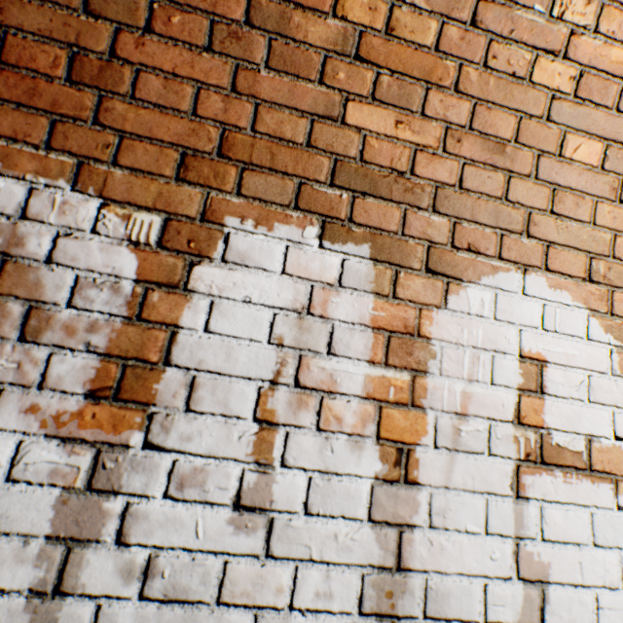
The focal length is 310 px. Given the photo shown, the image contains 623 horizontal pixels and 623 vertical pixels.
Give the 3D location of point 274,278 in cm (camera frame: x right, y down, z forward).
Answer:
(-10, -9, 81)

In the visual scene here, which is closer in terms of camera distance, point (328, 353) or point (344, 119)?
point (328, 353)

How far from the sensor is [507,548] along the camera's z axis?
0.78 metres

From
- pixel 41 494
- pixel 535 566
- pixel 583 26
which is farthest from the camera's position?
pixel 583 26

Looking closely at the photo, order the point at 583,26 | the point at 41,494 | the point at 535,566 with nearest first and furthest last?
the point at 41,494
the point at 535,566
the point at 583,26

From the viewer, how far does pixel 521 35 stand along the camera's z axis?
0.93 m

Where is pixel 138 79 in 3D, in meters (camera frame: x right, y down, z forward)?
(-0.45, -0.61, 0.81)

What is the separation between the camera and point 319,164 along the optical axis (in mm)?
875

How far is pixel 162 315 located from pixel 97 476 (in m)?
0.36

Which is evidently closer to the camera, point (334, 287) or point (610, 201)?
point (334, 287)

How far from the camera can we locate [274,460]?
2.40 feet

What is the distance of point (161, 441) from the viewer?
0.70 m

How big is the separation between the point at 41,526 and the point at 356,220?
993 mm

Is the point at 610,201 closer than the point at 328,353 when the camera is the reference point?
No

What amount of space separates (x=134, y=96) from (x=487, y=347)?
45.8 inches

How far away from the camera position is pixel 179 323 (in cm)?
75

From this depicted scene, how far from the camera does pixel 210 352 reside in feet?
2.47

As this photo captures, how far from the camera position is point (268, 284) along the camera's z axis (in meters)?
0.81

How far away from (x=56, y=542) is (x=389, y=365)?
81cm

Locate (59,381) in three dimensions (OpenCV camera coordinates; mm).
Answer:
(-555, 154, 687)

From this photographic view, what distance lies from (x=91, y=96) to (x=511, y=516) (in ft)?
4.99

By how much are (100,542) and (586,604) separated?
1167 millimetres

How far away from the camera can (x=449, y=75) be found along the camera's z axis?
924 mm
